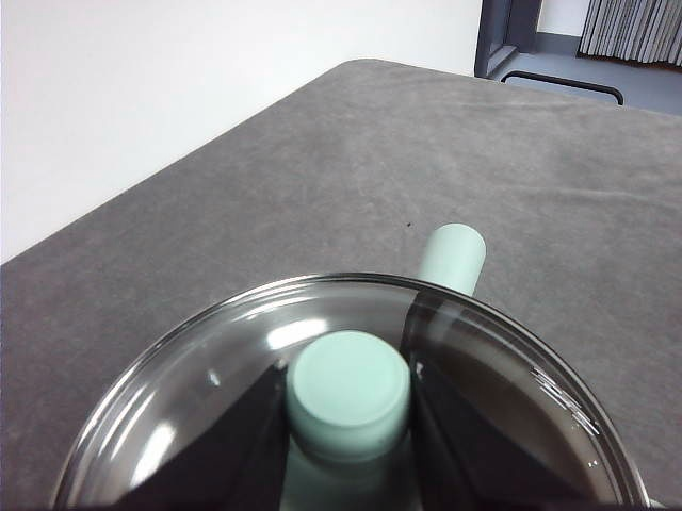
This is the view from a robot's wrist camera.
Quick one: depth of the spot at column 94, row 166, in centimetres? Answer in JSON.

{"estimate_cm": 48.3}

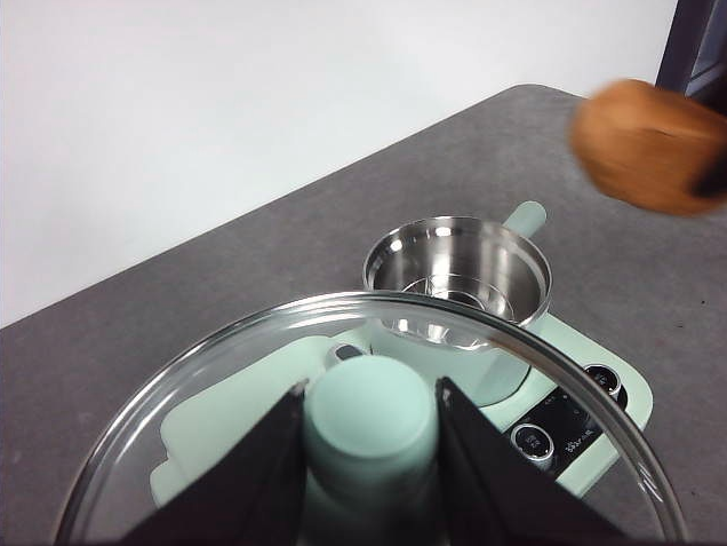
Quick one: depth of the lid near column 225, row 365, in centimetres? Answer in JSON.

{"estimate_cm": 17.6}

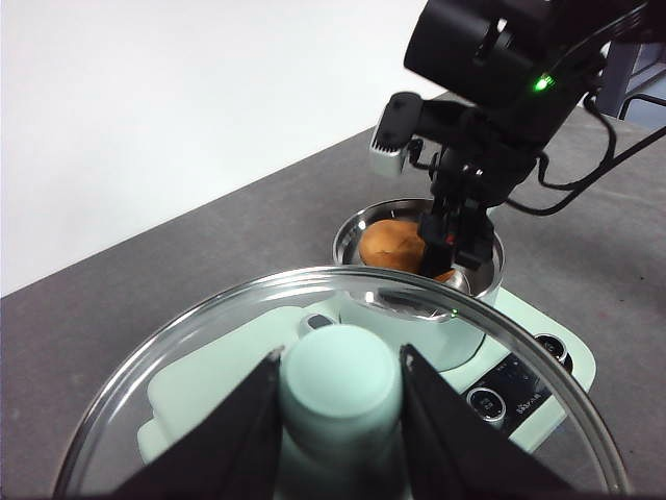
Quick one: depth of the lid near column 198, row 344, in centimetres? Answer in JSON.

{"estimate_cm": 16.9}

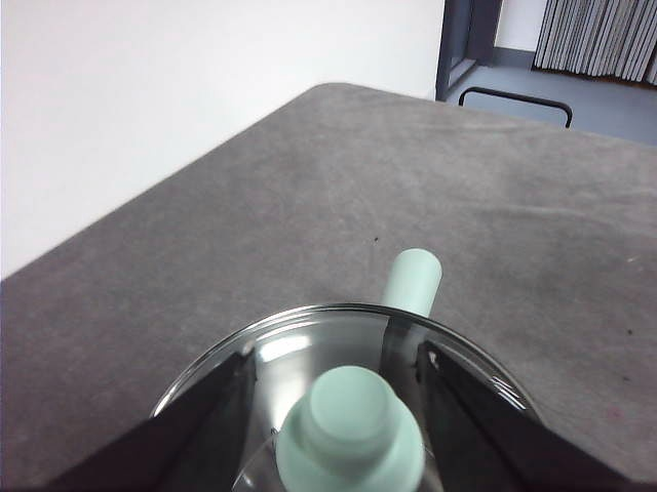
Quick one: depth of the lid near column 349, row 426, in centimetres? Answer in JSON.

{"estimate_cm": 14.0}

